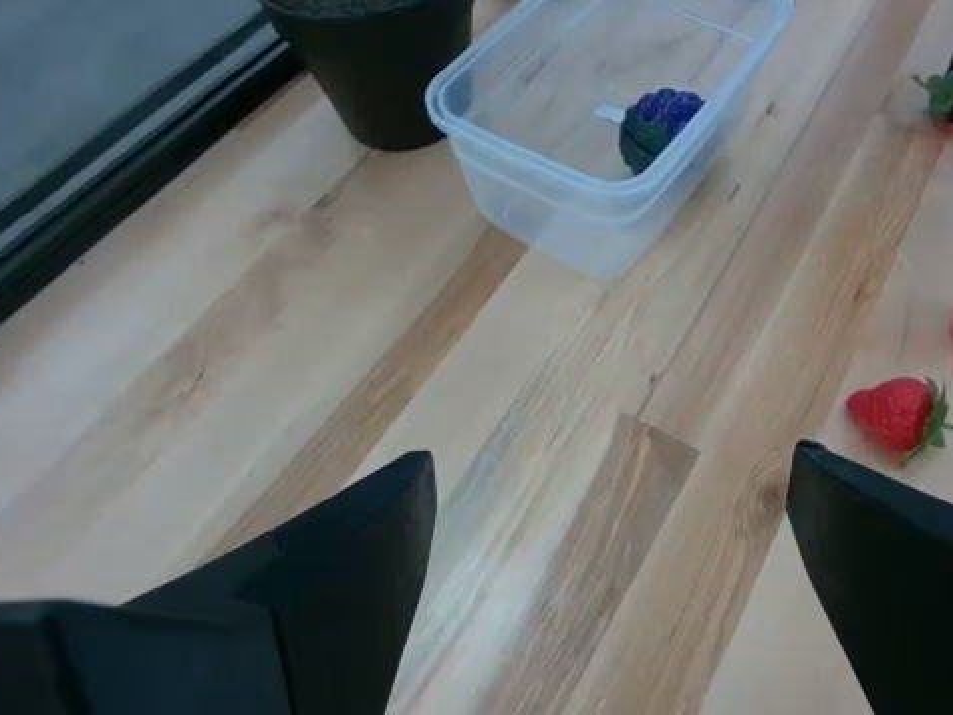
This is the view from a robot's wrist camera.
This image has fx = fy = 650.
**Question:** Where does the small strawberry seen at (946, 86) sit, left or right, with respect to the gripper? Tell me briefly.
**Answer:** Should be right.

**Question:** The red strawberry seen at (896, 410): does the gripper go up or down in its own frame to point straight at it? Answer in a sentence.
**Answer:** You'd move down.

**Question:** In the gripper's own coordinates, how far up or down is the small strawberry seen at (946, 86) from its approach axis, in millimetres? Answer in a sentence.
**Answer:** You'd move 81 mm up.

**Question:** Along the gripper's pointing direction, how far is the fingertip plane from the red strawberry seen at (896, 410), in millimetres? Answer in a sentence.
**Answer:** That'd be 154 mm.

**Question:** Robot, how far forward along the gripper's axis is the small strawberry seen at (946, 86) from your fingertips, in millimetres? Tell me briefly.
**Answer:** 309 mm or so.

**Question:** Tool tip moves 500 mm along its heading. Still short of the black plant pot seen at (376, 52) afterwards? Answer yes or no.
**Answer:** no

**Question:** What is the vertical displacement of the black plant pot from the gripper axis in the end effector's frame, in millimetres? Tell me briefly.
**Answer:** Target offset 93 mm up.

